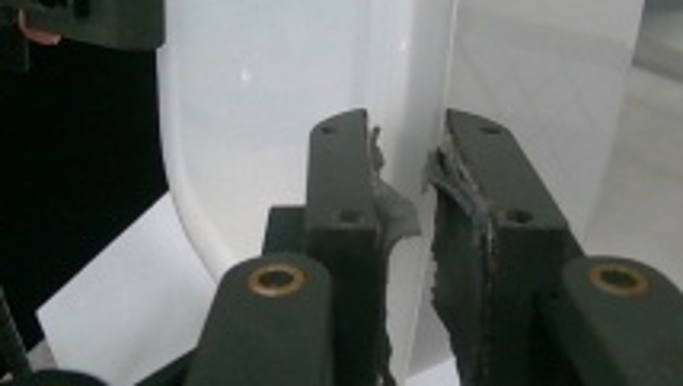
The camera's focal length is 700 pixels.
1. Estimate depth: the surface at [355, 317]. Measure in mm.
77 mm
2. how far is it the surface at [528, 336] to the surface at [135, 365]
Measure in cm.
46.6 cm
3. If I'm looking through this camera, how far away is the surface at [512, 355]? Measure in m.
0.080 m
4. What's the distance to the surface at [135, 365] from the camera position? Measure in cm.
50.1 cm
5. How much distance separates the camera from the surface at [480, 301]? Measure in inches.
3.1 in
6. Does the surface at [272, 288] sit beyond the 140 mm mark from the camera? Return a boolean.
false
